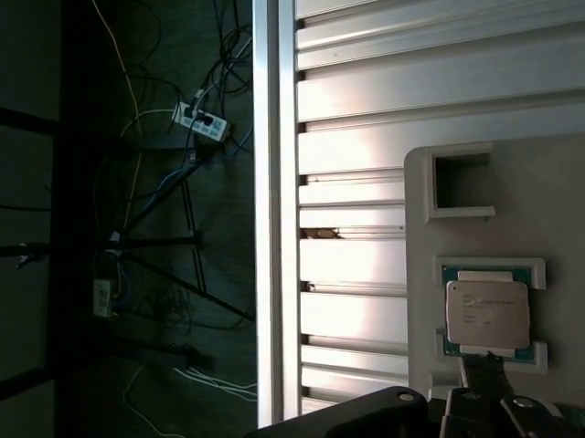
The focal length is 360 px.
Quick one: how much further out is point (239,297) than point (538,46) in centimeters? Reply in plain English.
The camera's distance to point (239,297) is greater than its distance to point (538,46) by 74.5 cm.
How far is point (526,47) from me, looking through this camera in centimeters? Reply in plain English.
In this image, the depth of point (526,47) is roughly 19.2 cm.
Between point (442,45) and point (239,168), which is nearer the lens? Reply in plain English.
In this photo, of point (239,168) and point (442,45), the one closer to the camera is point (442,45).
